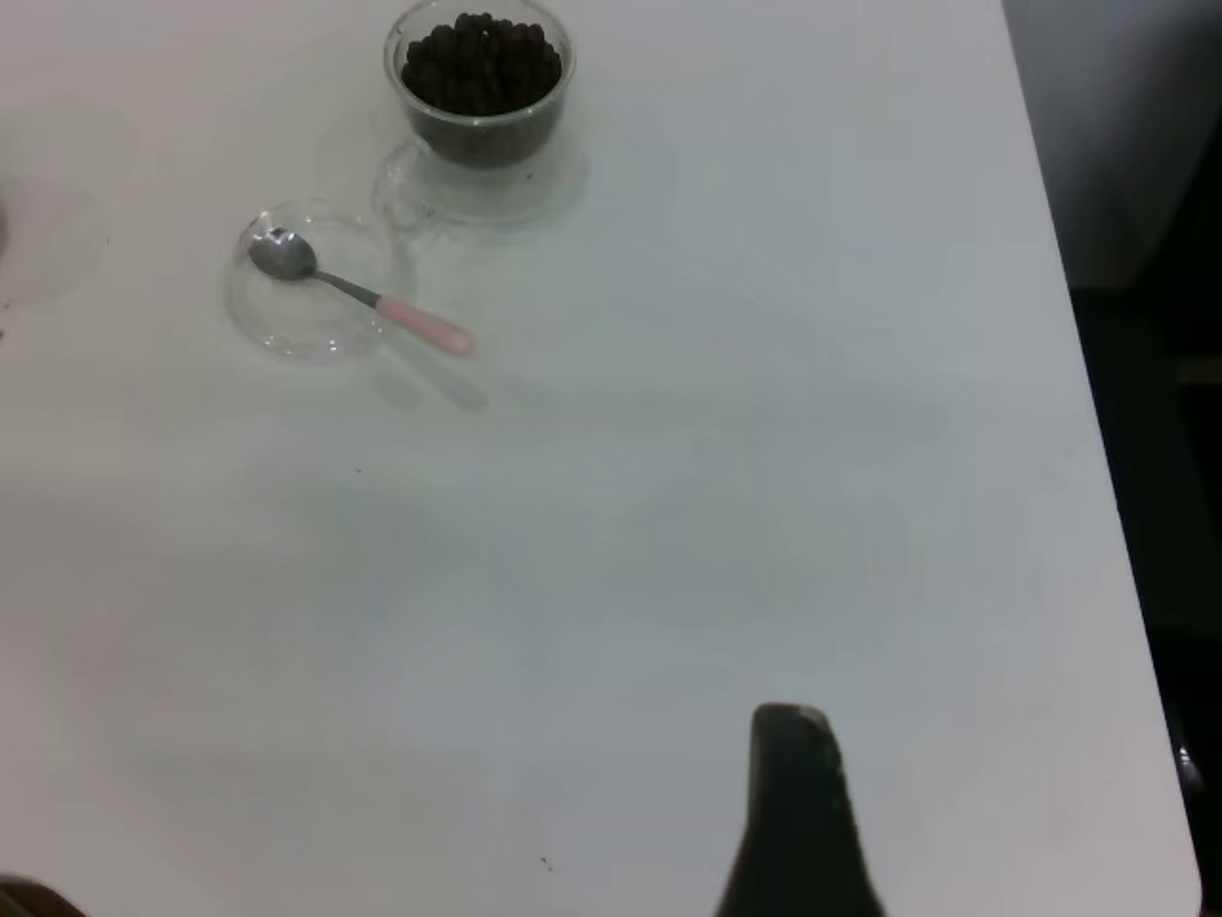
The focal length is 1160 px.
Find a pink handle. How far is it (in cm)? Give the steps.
Pixel: (426, 325)
Endpoints: (379, 302), (473, 349)
Apparent span = sqrt((473 - 379)^2 + (349 - 302)^2) = 105 px
Real span ≈ 5.1 cm
Depth = focal length * real span / apparent span = 1160 * 5.1 / 105 = 56.3 cm
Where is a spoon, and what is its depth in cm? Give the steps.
Pixel: (281, 253)
Endpoints: (255, 241), (470, 349)
Apparent span = sqrt((470 - 255)^2 + (349 - 241)^2) = 241 px
Real span ≈ 11.7 cm
Depth = focal length * real span / apparent span = 1160 * 11.7 / 241 = 56.3 cm
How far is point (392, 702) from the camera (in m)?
0.458
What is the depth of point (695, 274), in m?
0.563
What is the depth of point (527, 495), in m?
0.503
